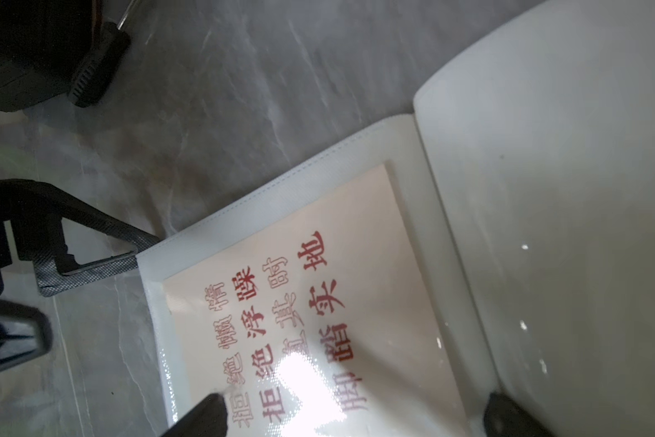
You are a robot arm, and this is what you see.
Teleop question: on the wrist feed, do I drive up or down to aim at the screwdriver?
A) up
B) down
A) up
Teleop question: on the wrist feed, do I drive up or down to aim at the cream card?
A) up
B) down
A) up
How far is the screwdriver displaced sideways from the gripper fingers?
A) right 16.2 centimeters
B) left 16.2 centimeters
B) left 16.2 centimeters
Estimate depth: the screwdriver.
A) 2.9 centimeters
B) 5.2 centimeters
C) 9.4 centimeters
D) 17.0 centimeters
D) 17.0 centimeters
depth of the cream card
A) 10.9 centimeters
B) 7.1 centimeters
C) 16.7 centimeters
A) 10.9 centimeters
